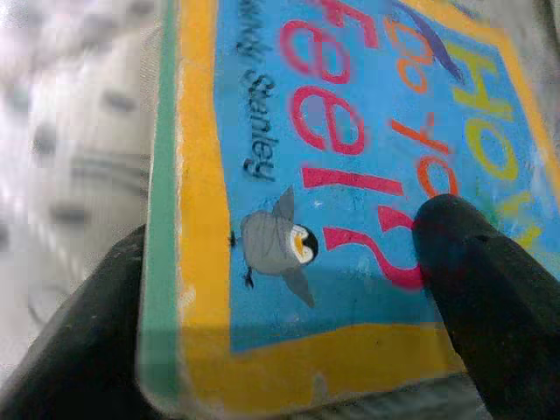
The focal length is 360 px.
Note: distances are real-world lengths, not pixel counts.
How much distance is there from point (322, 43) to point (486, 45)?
3.61 inches

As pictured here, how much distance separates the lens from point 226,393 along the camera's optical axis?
0.209 feet

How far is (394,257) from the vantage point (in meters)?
0.091

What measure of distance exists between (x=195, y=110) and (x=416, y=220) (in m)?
0.065

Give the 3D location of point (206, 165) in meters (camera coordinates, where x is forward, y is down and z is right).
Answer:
(0.075, -0.009, -0.017)

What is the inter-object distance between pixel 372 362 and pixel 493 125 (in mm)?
106

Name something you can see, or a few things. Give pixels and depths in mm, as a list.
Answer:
- cover [350, 175]: 94 mm

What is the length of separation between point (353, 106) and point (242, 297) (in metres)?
0.064

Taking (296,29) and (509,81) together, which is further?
(509,81)

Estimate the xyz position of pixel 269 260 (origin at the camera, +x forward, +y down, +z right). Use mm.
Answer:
(75, 10, -3)

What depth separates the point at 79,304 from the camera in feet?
0.203

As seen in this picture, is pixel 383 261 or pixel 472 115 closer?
pixel 383 261

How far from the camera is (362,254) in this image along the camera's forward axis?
0.289 ft

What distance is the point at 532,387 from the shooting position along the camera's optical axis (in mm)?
60

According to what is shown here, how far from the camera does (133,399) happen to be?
6.3 cm

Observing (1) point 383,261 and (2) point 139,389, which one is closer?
(2) point 139,389

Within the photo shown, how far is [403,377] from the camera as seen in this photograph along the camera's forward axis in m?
0.082

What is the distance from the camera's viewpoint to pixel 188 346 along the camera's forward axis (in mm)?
62
